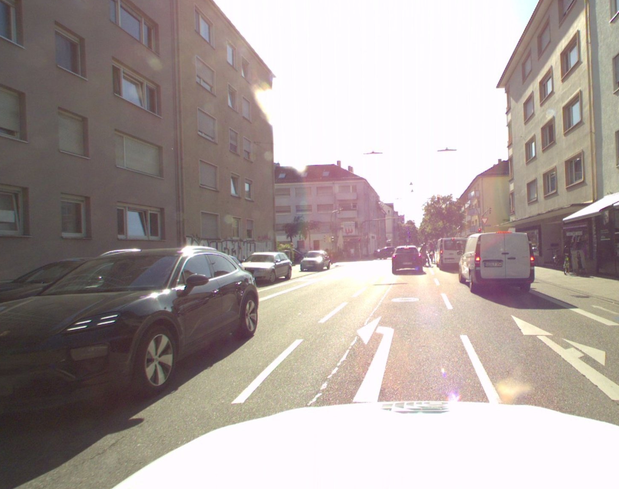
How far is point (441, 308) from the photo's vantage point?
365 inches

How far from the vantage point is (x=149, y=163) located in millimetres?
20322

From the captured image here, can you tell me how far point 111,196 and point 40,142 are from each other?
10.2ft

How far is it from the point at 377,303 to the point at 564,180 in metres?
14.6

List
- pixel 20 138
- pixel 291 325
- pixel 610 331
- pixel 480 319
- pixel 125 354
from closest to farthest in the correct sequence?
1. pixel 125 354
2. pixel 610 331
3. pixel 480 319
4. pixel 291 325
5. pixel 20 138

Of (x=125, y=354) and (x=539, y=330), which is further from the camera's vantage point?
(x=539, y=330)

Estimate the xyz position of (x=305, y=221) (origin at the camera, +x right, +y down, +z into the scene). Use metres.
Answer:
(0.01, -3.65, 68.10)

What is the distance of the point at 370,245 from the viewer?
2758 inches

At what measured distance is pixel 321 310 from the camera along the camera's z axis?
10.2 meters

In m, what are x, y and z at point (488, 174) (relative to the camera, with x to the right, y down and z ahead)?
(28.01, -10.93, 60.06)

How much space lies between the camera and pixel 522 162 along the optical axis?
87.8 ft

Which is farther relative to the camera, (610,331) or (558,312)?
(558,312)

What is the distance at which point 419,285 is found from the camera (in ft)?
49.2

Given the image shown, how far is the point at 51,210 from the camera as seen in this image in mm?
15228

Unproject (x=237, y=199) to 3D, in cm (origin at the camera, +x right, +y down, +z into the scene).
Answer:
(-421, -282, 2835)

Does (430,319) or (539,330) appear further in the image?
(430,319)

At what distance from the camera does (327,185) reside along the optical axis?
6710 centimetres

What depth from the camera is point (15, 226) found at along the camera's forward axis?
1446 centimetres

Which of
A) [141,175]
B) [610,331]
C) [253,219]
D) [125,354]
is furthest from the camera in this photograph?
[253,219]

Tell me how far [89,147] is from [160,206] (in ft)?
13.8

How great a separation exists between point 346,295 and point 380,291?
1.25 meters

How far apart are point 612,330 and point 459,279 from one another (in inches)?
434

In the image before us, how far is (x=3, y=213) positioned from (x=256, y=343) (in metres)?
8.83
